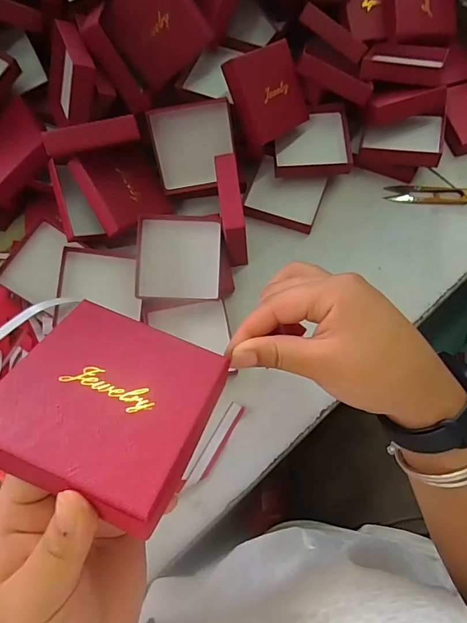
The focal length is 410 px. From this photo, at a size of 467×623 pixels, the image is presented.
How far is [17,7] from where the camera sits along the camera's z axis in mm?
454

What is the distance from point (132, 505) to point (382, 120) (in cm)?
50.3

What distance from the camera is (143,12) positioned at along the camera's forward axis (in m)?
0.433

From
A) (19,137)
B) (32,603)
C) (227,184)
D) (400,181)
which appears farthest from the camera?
(400,181)

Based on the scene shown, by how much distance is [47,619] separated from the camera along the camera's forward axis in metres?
0.158

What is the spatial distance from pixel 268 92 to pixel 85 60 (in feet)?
0.628

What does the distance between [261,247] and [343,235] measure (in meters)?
0.105

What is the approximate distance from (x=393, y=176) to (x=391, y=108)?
0.079 m

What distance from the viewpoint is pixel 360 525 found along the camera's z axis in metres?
0.487

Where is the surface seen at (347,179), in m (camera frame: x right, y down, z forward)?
(0.144, -0.167, 0.519)

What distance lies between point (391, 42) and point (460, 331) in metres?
0.931

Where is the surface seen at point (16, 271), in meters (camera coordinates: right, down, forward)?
(-0.250, -0.045, 0.474)

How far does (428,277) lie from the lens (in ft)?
1.605

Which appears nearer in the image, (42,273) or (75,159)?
(75,159)

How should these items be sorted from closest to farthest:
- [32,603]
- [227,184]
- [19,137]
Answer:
[32,603] → [227,184] → [19,137]

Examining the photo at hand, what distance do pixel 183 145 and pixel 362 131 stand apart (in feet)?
0.734

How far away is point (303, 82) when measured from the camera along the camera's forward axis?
489mm

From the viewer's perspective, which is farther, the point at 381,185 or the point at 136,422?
the point at 381,185

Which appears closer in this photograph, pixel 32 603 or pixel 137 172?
pixel 32 603

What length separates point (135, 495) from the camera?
158mm

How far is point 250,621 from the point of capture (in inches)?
8.90

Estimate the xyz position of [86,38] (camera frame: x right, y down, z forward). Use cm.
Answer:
(-14.6, -27.1, 41.0)

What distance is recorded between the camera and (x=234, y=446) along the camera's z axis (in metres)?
0.434
